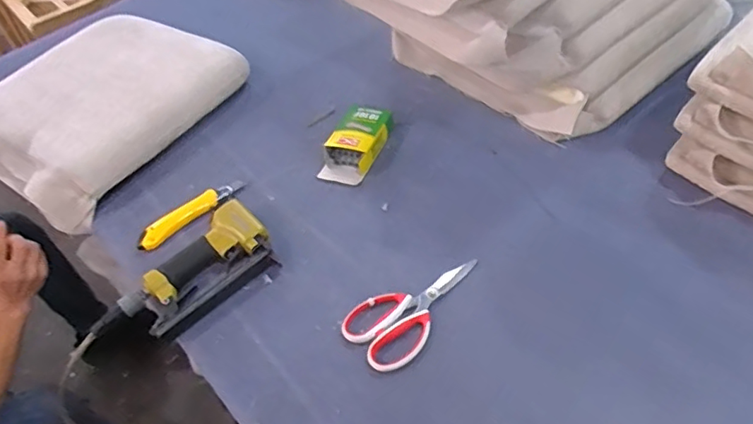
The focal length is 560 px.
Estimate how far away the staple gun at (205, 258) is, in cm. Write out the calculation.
Edges: (149, 332), (266, 227)
Actual size across the line of sight ≈ 21.0 cm
Size in the image = √((266 - 149)² + (332 - 227)²) = 157 px
Depth = focal length × actual size / size in the image = 560 × 21.0 / 157 = 74.9 cm
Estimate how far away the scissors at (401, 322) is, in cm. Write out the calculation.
Edges: (345, 316), (472, 270)
Actual size across the line of sight ≈ 16.8 cm
Size in the image = √((472 - 345)² + (316 - 270)²) = 135 px
Depth = focal length × actual size / size in the image = 560 × 16.8 / 135 = 69.7 cm
